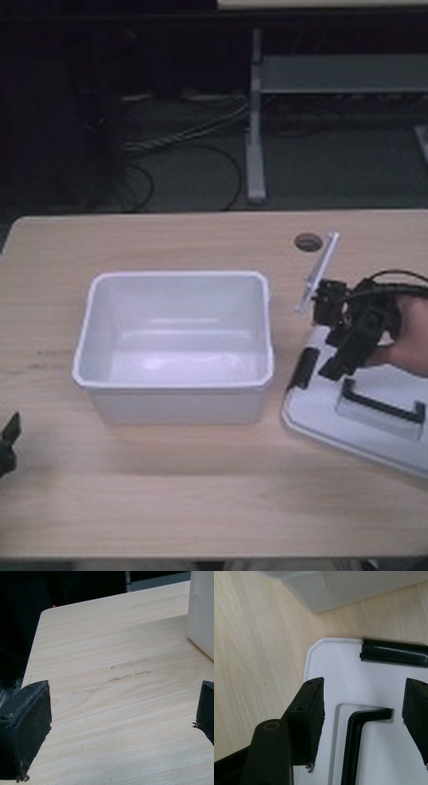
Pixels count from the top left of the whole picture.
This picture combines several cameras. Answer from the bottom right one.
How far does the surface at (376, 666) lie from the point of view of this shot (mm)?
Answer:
about 188 millimeters
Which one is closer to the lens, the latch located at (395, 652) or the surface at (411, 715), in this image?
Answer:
the surface at (411, 715)
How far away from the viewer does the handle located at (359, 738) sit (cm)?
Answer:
about 18.6 centimeters
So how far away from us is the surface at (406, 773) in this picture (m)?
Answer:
about 0.222 meters
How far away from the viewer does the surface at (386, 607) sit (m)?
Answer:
about 0.207 meters
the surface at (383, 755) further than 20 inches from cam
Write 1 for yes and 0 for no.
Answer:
0
